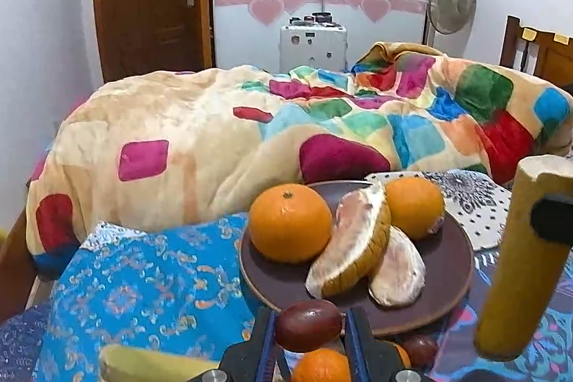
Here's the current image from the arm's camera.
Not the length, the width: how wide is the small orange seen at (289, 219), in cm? About 6.4 centimeters.
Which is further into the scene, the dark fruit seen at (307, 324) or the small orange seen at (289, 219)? The small orange.
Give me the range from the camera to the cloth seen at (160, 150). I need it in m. About 0.490 meters.
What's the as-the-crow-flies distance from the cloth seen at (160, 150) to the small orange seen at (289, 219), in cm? About 37.2 centimeters.
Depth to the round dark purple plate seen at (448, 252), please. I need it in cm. About 26.0 centimeters.
